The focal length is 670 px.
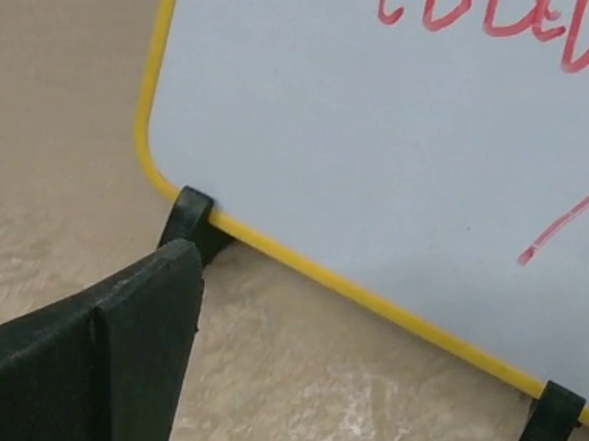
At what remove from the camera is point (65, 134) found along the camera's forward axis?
339 millimetres

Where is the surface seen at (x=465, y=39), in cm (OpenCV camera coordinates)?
(5.3, -5.6, 19.8)

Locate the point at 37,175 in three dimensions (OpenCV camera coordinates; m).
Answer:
(-0.115, -0.021, 0.326)

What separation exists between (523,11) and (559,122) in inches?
1.36

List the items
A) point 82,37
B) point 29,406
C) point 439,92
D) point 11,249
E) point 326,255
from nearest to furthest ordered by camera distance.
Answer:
point 29,406
point 439,92
point 326,255
point 11,249
point 82,37

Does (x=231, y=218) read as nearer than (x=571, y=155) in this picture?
No

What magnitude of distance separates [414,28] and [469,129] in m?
0.037

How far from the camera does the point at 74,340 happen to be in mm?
99

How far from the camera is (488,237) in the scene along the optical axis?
8.26 inches

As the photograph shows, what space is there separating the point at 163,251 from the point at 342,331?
5.30 inches

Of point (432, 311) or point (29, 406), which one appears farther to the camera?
point (432, 311)

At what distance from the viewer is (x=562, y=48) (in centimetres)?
18.4

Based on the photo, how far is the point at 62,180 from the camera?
322 millimetres

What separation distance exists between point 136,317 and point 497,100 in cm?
13.0

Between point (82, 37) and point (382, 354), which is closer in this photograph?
point (382, 354)

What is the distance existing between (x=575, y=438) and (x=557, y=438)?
24 millimetres

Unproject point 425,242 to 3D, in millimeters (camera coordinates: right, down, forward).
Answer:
(44, 7, 221)

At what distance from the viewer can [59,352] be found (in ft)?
0.312

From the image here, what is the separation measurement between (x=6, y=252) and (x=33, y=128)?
0.073m

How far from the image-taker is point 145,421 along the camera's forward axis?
12.4cm

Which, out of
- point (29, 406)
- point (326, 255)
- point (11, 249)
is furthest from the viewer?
point (11, 249)

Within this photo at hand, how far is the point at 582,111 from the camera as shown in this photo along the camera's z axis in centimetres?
18.5

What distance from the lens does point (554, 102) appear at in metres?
0.189
